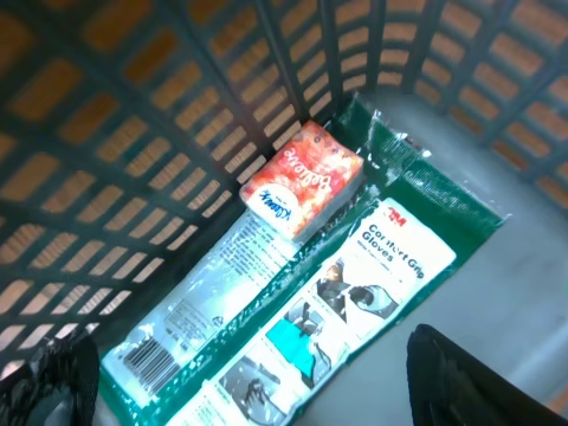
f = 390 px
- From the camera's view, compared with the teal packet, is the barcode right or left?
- Left
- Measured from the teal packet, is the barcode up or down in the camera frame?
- Down
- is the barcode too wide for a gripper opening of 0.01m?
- Yes
